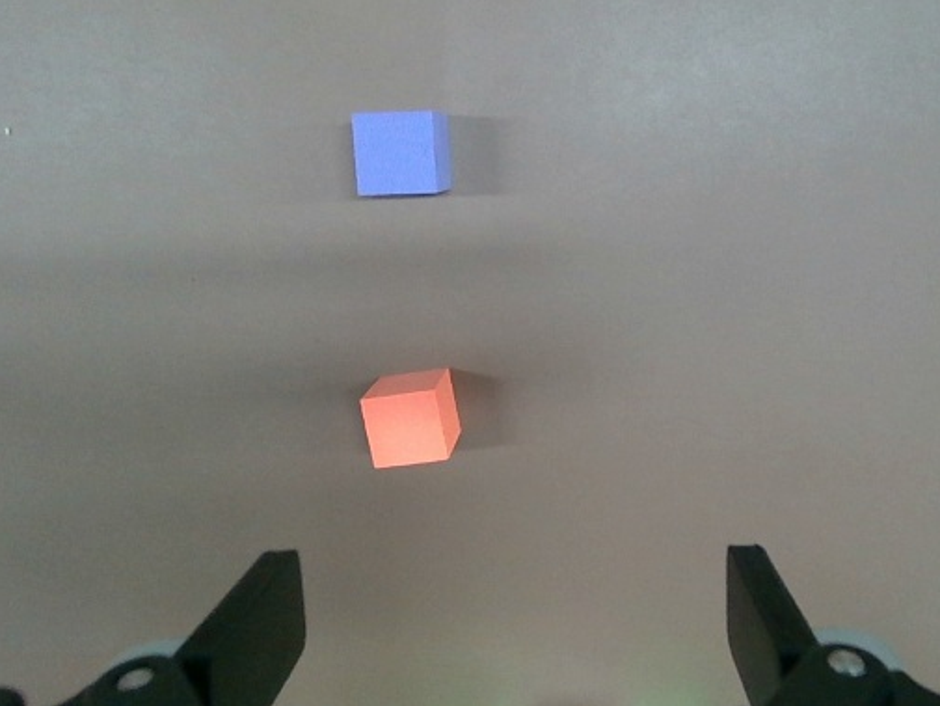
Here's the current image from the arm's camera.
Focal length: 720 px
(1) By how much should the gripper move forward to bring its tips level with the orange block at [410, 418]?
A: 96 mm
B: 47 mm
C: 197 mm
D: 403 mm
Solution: D
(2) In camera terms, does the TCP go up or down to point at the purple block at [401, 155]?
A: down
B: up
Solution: B
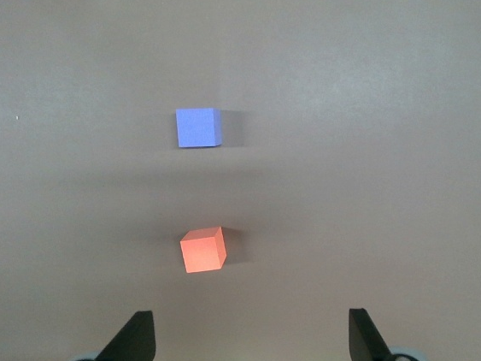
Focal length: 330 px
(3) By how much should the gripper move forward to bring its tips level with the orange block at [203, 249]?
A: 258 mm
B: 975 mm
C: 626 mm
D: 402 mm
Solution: D
